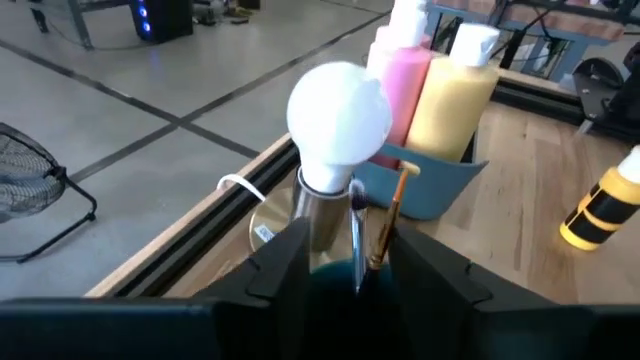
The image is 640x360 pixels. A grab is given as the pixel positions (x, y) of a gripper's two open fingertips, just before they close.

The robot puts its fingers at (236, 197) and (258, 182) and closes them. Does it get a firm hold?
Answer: Yes

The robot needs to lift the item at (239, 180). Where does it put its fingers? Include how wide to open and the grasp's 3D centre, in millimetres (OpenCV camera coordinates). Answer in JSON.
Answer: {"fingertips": [[232, 195], [256, 181]], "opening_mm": 27, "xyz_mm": [-69, 5, 291]}

